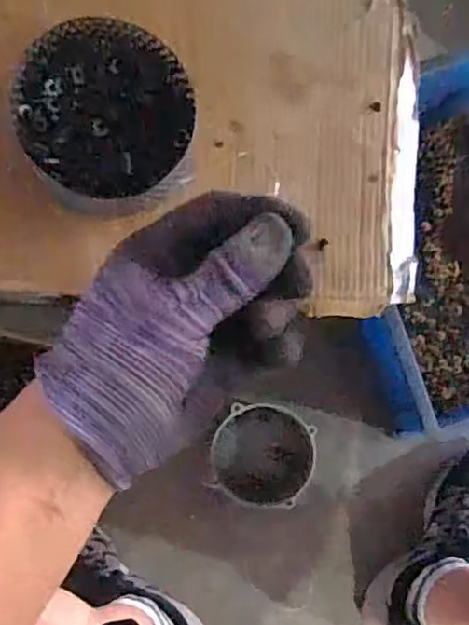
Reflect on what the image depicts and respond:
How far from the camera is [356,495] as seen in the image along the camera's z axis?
2.594ft

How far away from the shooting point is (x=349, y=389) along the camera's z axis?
31.61 inches

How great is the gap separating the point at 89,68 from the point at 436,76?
490mm

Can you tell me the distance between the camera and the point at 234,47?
1.904 ft

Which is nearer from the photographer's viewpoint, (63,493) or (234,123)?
(63,493)

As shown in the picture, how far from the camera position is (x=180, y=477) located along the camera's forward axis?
30.88 inches

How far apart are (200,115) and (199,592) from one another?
1.833ft

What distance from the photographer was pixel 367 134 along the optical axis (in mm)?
584

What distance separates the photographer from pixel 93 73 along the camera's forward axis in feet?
1.763

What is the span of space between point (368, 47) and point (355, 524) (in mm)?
536

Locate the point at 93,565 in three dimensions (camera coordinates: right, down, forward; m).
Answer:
(-0.160, 0.288, 0.666)

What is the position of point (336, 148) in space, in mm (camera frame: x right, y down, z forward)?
(89, -132, 580)

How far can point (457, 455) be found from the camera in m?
0.772

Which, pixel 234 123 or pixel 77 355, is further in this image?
pixel 234 123

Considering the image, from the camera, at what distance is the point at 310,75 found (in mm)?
589

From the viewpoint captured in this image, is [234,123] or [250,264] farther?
[234,123]

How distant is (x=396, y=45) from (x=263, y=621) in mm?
643

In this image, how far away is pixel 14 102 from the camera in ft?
1.717

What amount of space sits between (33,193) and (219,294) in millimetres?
370

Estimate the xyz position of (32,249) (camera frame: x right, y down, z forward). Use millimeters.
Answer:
(-181, -48, 596)

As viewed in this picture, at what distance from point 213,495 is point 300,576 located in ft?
0.506
